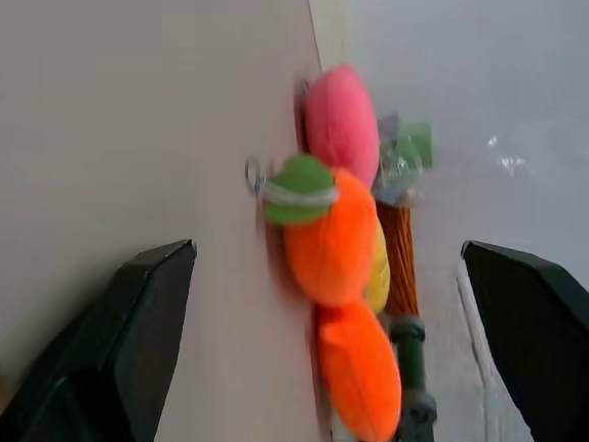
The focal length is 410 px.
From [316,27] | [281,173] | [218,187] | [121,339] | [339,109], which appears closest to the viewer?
[121,339]

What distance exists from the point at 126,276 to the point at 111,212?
0.015 metres

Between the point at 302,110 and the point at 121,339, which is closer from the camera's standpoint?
the point at 121,339

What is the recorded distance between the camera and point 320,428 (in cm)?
23.3

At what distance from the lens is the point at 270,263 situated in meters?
0.183

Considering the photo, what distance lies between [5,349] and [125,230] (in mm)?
34

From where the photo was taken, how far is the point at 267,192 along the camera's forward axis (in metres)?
0.178

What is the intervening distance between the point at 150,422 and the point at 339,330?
0.162m

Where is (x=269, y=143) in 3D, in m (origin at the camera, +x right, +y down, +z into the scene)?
(-0.012, -0.038, 0.200)

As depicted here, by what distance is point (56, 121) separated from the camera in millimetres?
77

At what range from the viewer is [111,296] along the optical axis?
0.231ft

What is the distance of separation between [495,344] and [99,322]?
8.1 cm

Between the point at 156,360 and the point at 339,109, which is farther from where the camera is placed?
the point at 339,109

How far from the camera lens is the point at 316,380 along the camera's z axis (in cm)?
23.7

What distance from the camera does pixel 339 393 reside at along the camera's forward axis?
0.230 metres

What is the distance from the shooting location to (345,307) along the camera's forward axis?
0.225m

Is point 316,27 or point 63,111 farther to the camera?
point 316,27

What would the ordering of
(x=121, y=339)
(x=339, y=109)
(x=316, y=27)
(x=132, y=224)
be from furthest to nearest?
(x=316, y=27), (x=339, y=109), (x=132, y=224), (x=121, y=339)

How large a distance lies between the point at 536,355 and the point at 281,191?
12.2cm

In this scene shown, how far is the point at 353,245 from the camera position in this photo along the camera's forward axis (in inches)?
7.50

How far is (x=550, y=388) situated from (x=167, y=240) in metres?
0.088

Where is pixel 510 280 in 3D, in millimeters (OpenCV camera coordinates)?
(45, 12, 84)

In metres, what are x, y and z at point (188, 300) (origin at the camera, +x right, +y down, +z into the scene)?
(-0.027, 0.020, 0.102)
